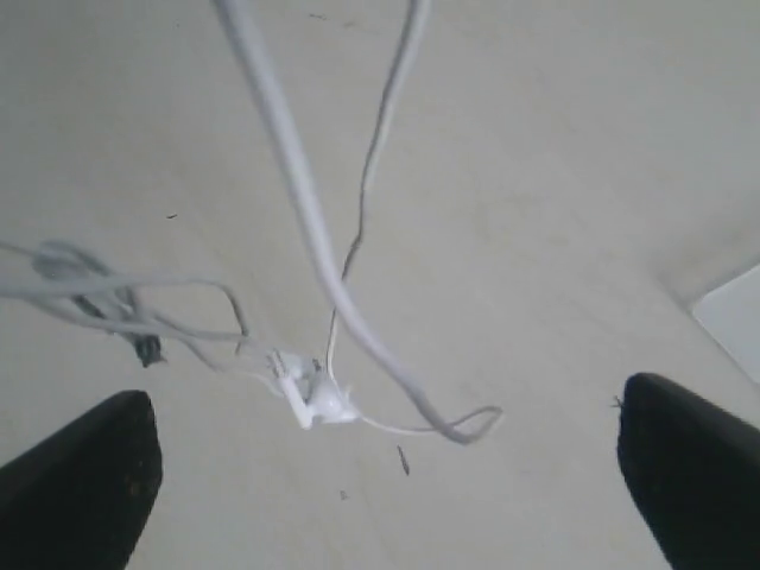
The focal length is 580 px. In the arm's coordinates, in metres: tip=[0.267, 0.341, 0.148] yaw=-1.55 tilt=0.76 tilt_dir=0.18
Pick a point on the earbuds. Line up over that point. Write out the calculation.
Earbuds: pixel (311, 400)
Where the gripper would land: (428, 472)
Error right in the image ≈ -0.059 m
Error up in the image ≈ 0.034 m
Image right, in the arm's axes = (cos(yaw), sin(yaw)) = (cos(-1.55), sin(-1.55)) = (0.021, -1.000)
Image up, in the arm's axes = (-sin(yaw), cos(yaw)) = (1.000, 0.021)
Move = error right * image right + error up * image up = -0.059 * (0.021, -1.000) + 0.034 * (1.000, 0.021) = (0.033, 0.060) m
Target = tip + move = (0.267, 0.341) + (0.033, 0.060) = (0.300, 0.401) m
Length of the move = sqrt(0.033^2 + 0.060^2) = 0.068 m
Lined up to begin with (within 0.02 m)? 0.068 >= 0.02, so no
